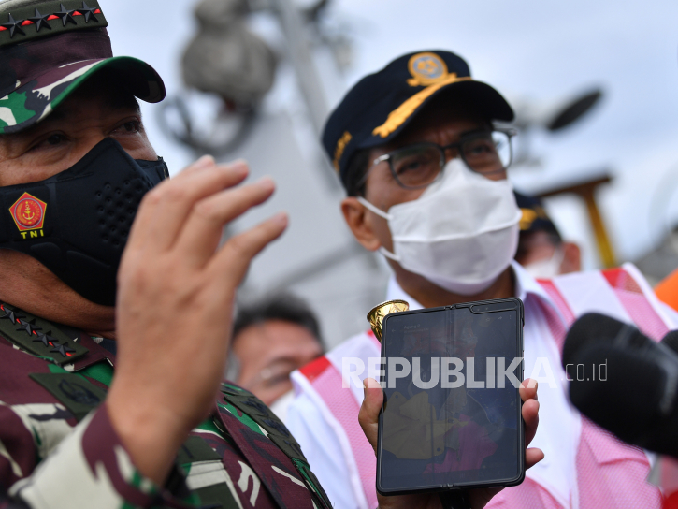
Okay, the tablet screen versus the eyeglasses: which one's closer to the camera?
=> The tablet screen.
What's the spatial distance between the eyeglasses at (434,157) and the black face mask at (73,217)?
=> 18.7 inches.
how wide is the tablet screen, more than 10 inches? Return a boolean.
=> False
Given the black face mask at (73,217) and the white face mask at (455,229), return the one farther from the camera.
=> The white face mask.
